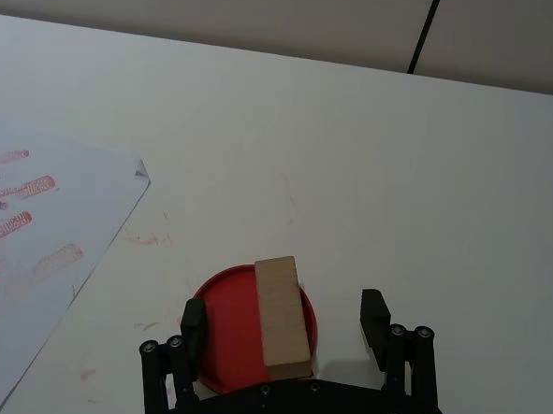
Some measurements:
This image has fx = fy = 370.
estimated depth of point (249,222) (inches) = 8.9
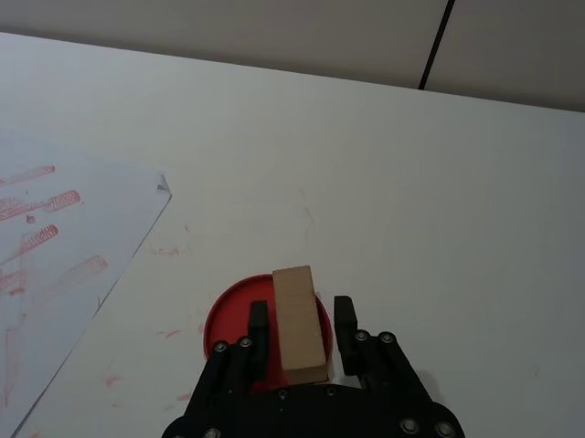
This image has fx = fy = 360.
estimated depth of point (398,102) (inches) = 11.9
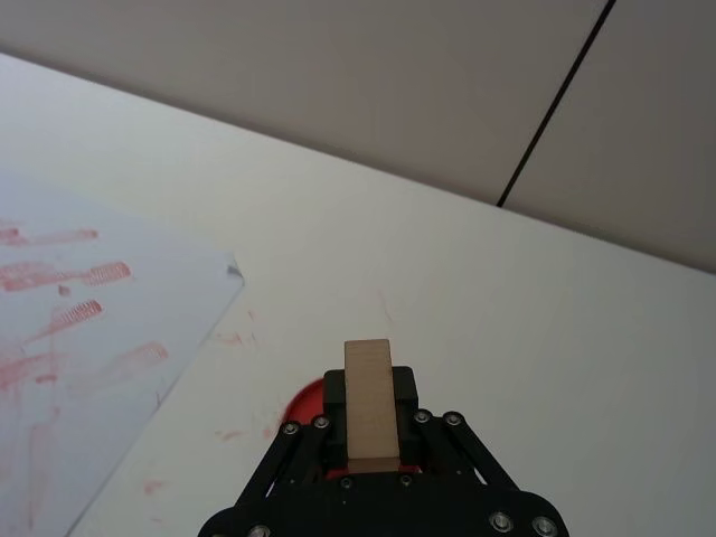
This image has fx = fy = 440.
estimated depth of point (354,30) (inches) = 12.4
